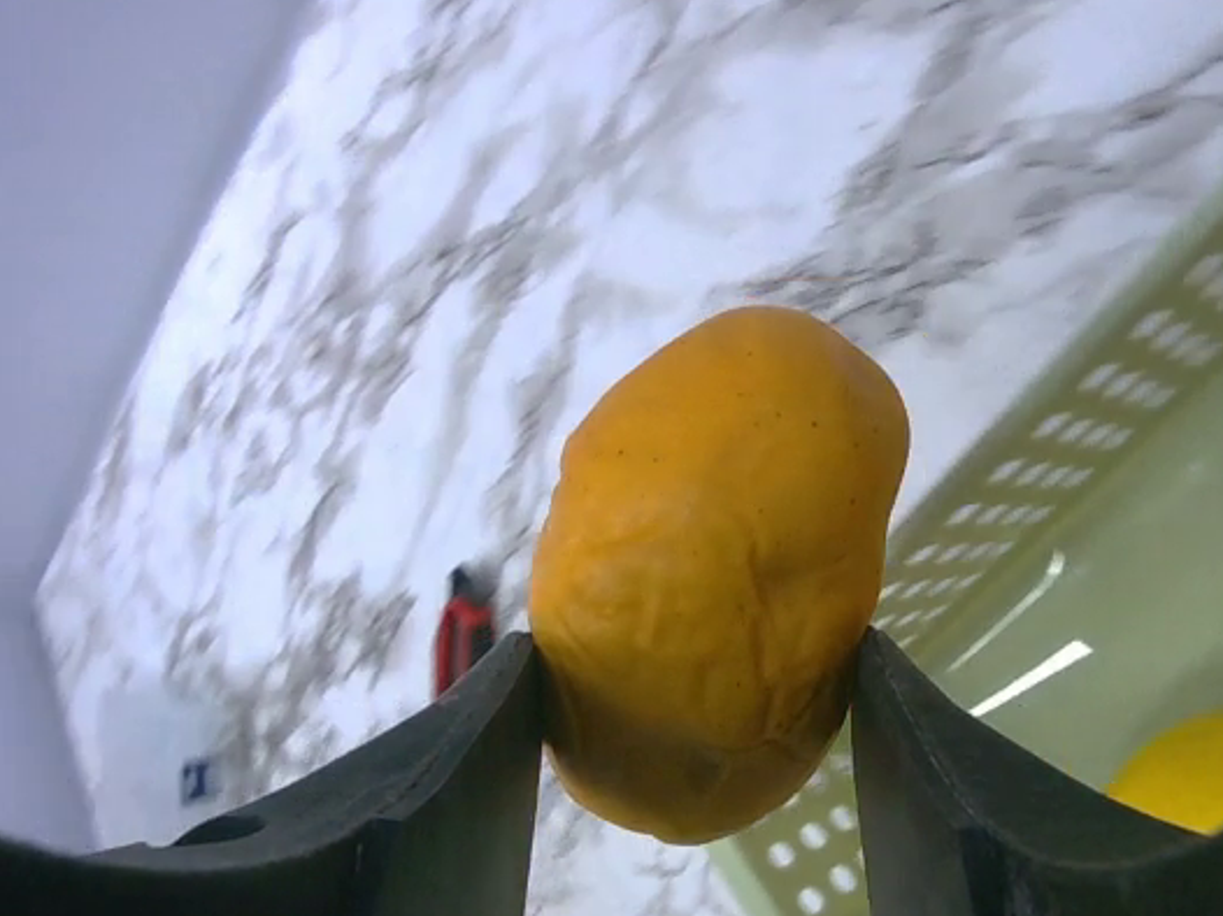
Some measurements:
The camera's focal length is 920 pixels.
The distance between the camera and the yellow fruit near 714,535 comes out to twelve centimetres.
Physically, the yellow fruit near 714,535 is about eight centimetres in length.
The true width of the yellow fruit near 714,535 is five centimetres.
